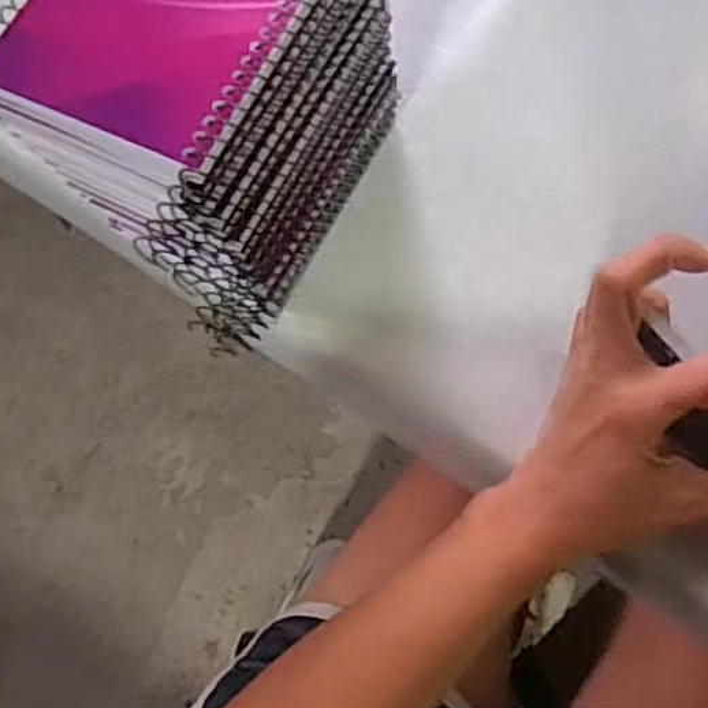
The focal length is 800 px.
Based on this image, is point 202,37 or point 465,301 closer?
point 202,37

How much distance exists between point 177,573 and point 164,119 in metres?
0.967

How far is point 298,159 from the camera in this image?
1.062ft

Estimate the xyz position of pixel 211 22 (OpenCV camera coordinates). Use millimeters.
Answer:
(-47, -113, 265)

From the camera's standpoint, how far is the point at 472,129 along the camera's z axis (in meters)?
0.416

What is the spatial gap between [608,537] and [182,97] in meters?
0.227

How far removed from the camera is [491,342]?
1.251ft

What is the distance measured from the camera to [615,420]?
29.9cm

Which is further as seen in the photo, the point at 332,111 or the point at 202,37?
the point at 332,111

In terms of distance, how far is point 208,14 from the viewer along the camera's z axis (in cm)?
26.6

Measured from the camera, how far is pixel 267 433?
1.169m

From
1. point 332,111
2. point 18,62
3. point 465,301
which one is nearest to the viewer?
point 18,62

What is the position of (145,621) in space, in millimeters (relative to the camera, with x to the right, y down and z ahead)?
(-264, 339, 1121)

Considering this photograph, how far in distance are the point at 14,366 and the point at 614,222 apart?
3.323ft

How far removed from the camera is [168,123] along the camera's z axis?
251 mm

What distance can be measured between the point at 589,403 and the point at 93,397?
1.000 m

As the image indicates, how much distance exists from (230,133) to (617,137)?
246 mm

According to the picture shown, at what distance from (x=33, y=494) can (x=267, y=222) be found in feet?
3.119

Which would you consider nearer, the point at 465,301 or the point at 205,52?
the point at 205,52

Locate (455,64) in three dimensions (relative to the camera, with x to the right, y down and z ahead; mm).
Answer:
(58, -162, 426)

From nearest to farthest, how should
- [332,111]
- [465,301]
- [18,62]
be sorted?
[18,62] → [332,111] → [465,301]

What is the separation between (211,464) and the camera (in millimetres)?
1168

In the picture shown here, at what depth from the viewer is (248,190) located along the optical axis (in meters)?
0.294
